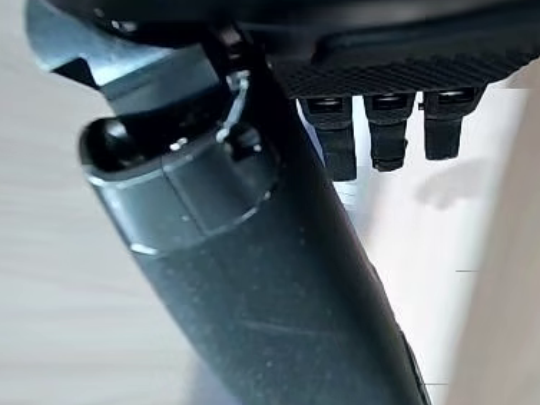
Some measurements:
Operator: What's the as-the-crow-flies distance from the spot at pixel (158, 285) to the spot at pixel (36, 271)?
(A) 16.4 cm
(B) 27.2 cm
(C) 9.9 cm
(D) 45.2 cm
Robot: (D)
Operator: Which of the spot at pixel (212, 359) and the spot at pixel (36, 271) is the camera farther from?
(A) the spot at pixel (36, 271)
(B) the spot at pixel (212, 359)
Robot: (A)
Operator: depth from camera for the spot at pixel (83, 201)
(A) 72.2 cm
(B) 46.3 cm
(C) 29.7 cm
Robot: (B)
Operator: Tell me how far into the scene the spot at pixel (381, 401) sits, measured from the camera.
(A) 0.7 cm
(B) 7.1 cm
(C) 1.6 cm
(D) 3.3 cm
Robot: (B)
